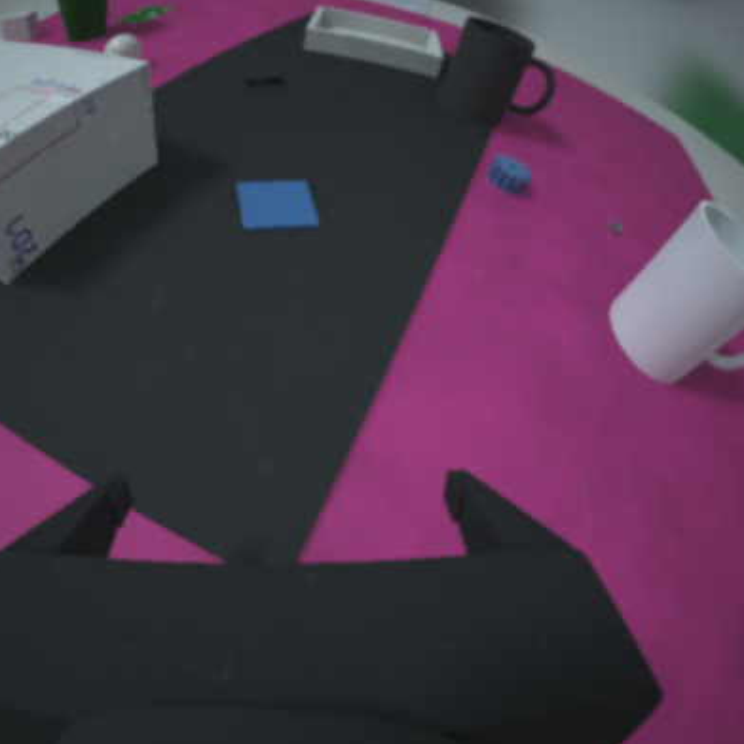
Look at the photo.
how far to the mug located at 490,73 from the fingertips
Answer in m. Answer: 0.446 m
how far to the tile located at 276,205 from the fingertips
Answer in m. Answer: 0.222 m
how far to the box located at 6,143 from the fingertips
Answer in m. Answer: 0.229 m
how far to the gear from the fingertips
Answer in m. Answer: 0.345 m
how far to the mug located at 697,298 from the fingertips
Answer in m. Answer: 0.282 m
